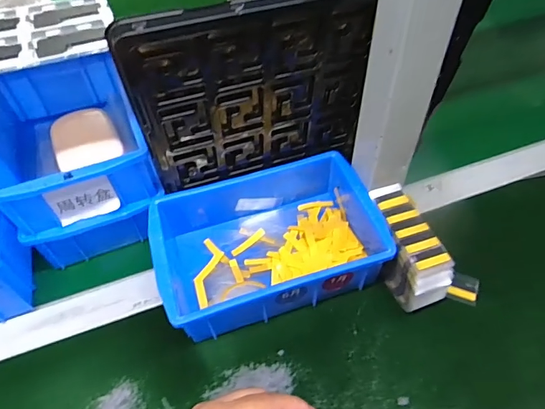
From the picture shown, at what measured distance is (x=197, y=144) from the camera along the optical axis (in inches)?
14.13

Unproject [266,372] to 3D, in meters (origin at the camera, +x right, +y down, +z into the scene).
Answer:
(-0.005, 0.143, 0.344)

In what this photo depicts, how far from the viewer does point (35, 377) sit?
34.9cm

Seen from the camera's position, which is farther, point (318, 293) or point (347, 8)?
point (318, 293)

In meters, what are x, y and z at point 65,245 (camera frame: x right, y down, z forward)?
(-0.195, 0.038, 0.392)

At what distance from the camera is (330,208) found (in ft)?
1.43

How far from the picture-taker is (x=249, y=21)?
26.7 cm

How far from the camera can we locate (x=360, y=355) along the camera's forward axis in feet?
1.14

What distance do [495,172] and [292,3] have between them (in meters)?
0.33

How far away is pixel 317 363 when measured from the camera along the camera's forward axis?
34.6 cm

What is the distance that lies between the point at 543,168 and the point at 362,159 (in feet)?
0.81

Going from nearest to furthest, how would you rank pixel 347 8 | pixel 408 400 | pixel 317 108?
pixel 347 8 → pixel 408 400 → pixel 317 108

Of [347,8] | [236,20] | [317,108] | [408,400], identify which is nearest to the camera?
[236,20]

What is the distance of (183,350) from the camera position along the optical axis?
364 mm

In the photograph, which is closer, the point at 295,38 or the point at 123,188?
the point at 295,38

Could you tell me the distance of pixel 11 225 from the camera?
374 millimetres

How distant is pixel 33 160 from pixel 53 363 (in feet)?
0.68

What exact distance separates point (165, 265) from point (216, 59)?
171 millimetres

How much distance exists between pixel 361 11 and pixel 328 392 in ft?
0.98

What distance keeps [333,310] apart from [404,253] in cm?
8.6

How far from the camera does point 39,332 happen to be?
0.38m

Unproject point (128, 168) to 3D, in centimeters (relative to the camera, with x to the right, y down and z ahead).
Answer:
(-12.5, -3.1, 36.0)

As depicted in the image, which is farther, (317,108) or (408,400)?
(317,108)
